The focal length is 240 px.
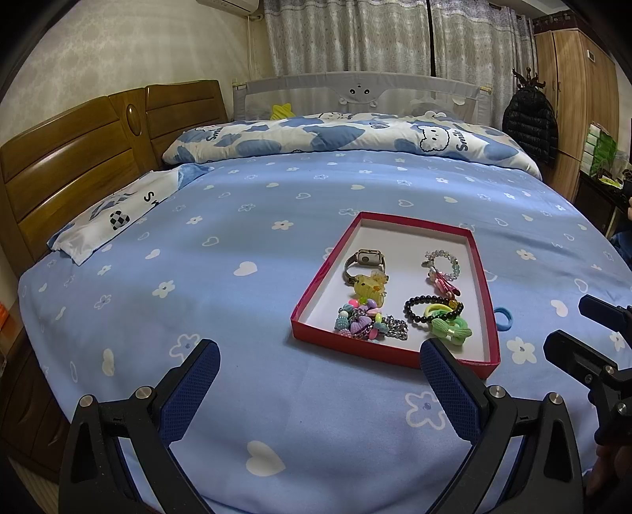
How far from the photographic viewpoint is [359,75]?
4.060 ft

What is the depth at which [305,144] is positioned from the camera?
0.990 meters

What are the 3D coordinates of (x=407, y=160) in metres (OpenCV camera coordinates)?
(0.345, -0.435, 0.846)

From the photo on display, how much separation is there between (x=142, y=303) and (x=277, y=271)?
0.224 meters

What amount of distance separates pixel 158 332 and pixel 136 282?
16.6cm

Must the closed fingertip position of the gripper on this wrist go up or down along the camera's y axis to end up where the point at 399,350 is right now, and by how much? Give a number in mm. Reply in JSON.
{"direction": "down", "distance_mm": 37}

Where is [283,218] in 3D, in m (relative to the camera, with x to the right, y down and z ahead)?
(-0.077, -0.112, 0.505)

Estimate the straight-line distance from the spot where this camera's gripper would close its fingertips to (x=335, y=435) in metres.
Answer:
0.105

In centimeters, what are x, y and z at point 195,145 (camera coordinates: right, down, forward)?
(-66.7, -67.1, 105.7)

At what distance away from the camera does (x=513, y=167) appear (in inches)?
33.72

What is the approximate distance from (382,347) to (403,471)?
114 millimetres

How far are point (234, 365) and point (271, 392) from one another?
5.1 centimetres

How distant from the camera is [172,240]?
0.466 metres

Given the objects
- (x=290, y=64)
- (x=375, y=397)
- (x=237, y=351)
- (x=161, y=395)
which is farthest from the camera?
(x=290, y=64)

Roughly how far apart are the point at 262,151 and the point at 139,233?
27.75 inches

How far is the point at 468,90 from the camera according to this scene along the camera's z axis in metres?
1.076

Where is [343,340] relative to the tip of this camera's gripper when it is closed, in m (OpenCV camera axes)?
(0.023, 0.031, 0.091)

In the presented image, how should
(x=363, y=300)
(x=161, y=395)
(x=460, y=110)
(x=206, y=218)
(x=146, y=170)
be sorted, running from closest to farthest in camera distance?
(x=161, y=395) → (x=363, y=300) → (x=206, y=218) → (x=146, y=170) → (x=460, y=110)

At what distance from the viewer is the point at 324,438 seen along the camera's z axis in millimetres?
164

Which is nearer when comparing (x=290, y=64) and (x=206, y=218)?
(x=206, y=218)

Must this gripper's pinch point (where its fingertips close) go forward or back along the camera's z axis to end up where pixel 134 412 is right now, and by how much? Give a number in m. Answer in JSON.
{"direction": "back", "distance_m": 0.081}

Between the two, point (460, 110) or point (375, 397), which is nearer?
point (375, 397)

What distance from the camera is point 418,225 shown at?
0.416 m

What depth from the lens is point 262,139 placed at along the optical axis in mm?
1017

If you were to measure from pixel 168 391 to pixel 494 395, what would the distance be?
11.2 centimetres

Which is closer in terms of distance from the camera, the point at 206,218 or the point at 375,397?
the point at 375,397

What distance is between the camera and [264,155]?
40.30 inches
